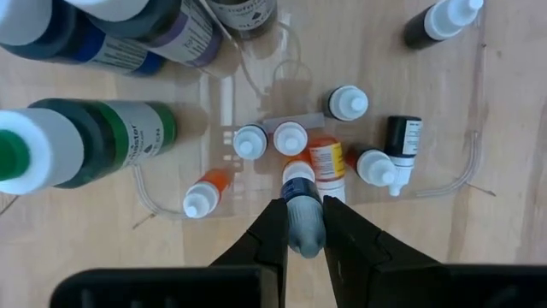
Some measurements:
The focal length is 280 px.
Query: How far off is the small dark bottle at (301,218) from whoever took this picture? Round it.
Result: Somewhere near 10 cm.
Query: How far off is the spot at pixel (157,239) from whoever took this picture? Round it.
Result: Somewhere near 20 cm.
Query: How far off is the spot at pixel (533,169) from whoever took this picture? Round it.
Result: Somewhere near 18 cm.
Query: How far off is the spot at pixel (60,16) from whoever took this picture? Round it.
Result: Somewhere near 10 cm.
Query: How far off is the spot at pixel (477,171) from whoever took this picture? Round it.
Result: Somewhere near 18 cm.
